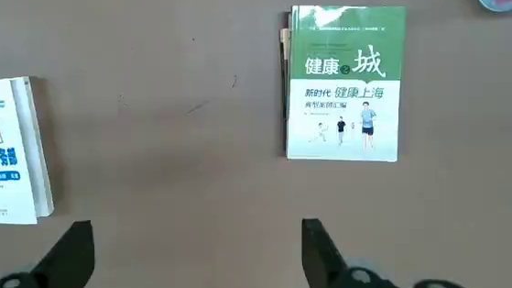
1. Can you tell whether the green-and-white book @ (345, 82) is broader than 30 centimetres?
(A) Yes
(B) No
(B) No
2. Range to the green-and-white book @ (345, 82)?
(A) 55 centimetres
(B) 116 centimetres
(A) 55 centimetres
